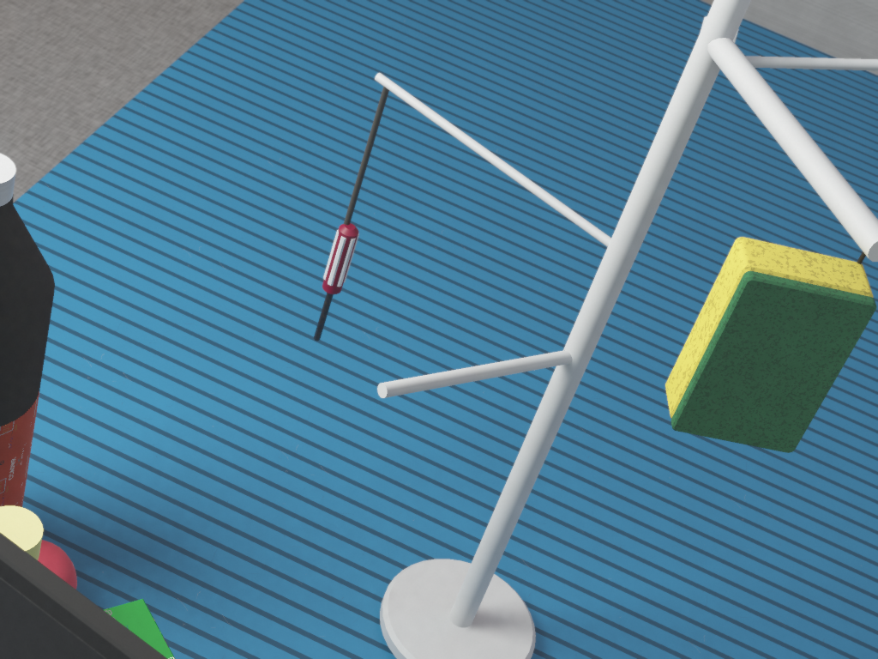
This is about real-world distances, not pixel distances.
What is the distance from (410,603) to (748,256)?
49.3 centimetres

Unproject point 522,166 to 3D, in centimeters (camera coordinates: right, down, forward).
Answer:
(8.3, -16.2, 156.0)

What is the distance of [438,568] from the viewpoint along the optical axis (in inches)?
43.69

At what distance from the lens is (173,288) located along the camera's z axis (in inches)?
50.36

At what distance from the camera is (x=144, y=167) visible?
54.74 inches

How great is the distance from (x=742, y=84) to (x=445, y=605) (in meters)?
0.473

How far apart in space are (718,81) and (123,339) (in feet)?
2.851

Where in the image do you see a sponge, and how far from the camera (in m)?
(768, 345), 0.676 m

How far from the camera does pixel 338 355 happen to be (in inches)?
50.09

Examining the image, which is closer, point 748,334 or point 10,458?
point 748,334

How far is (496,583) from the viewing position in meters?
1.114

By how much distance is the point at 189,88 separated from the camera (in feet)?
4.930

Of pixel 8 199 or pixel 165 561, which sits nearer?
pixel 8 199

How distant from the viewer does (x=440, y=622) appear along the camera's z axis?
1073 mm

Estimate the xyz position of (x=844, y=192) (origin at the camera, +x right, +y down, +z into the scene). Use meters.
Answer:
(0.178, -0.060, 0.688)

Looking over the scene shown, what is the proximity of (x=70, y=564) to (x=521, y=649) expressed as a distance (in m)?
0.310

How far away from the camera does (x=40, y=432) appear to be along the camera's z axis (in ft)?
3.687

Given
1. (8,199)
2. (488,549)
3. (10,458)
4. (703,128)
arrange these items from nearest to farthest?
(8,199) < (10,458) < (488,549) < (703,128)
